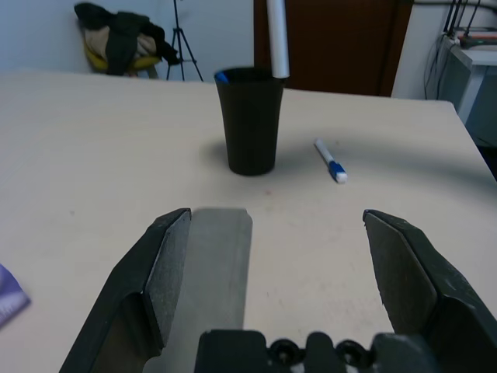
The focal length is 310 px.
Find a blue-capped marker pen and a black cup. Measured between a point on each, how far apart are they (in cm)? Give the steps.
Blue-capped marker pen: at (337, 171), depth ≈ 35.9 cm
Black cup: at (249, 91), depth ≈ 30.6 cm
Gap across the image ≈ 12.9 cm
Depth gap = 35.9 − 30.6 = 5.3 cm
Distance = √(gap across the image² + depth gap²) = √(12.9² + 5.3²) = 13.9 cm
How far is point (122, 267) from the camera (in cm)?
8.1
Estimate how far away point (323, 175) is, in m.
0.371
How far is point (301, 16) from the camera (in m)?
1.773
